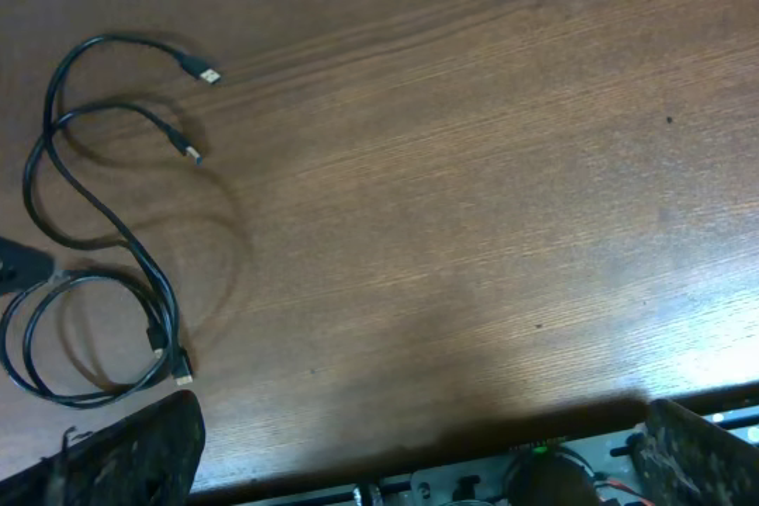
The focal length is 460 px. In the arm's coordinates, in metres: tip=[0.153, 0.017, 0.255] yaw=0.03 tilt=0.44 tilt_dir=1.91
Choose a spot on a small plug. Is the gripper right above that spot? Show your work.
Small plug: pixel (194, 65)
Spot straight below the gripper: (476, 291)
Gap right in the picture ~ -0.244 m
Gap up in the picture ~ 0.192 m
Picture right, in the arm's axes = (cos(yaw), sin(yaw)) = (cos(0.03), sin(0.03)) = (1.000, 0.030)
Picture up, in the arm's axes = (-sin(yaw), cos(yaw)) = (-0.030, 1.000)
Move = gap right * picture right + gap up * picture up = -0.244 * (1.000, 0.030) + 0.192 * (-0.030, 1.000) = (-0.250, 0.185) m
Goal = tip + move = (0.153, 0.017) + (-0.250, 0.185) = (-0.097, 0.202) m
Distance to move = sqrt((-0.250)**2 + 0.185**2) = 0.311 m
Lined up (within 0.02 m)? 0.311 >= 0.02, so no
